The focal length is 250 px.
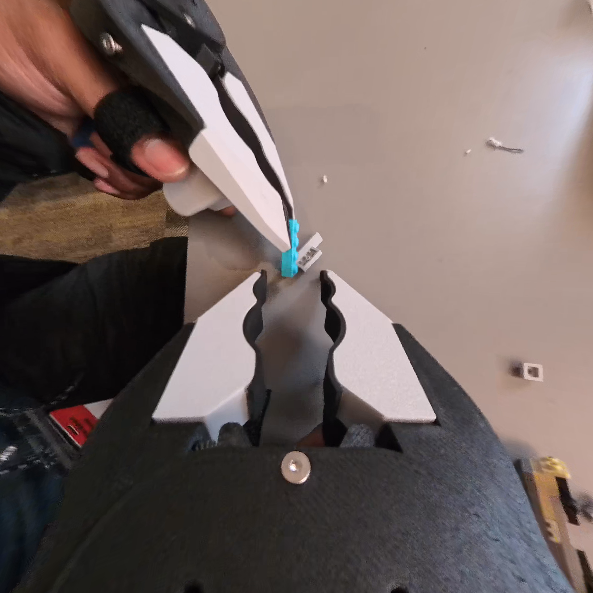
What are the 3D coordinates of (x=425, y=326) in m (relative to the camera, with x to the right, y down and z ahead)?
(0.073, 0.017, 0.140)

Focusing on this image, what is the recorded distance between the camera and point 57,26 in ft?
0.331

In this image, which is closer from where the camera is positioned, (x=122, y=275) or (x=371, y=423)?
(x=371, y=423)

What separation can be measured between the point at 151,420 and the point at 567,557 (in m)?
0.160

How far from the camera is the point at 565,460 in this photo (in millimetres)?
117

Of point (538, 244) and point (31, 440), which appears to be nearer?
point (538, 244)

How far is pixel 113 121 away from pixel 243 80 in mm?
85

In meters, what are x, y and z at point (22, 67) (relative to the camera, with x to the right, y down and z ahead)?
(-0.119, -0.100, 0.108)

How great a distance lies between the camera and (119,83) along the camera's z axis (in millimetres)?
109

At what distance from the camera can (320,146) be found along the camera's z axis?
0.581ft

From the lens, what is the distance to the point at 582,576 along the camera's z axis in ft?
0.307

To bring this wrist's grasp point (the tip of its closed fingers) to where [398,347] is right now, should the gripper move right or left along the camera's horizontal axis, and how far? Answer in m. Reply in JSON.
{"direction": "right", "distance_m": 0.036}

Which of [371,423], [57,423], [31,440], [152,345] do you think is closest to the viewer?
[371,423]

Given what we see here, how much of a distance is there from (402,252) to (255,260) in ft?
0.305

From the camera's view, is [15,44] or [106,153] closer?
[15,44]

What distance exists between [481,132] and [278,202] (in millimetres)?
144

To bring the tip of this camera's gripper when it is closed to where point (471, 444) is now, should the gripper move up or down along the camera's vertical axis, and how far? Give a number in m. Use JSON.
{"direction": "down", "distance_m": 0.050}

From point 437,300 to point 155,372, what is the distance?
14.1cm

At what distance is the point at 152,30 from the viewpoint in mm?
98

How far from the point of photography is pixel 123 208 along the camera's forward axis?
1162 mm

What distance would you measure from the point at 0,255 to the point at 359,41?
43.7 centimetres

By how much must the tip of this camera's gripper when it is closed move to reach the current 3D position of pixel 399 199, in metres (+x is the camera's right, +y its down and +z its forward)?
(0.067, -0.047, 0.006)

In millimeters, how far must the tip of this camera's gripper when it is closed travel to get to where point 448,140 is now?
133

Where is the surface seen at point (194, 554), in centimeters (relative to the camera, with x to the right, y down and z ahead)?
(-1.6, 4.1, 4.0)

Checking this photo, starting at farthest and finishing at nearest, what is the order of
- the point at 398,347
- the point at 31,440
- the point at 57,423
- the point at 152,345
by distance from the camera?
the point at 152,345
the point at 57,423
the point at 31,440
the point at 398,347

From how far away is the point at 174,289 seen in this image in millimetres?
301

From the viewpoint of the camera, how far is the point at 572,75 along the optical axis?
0.157m
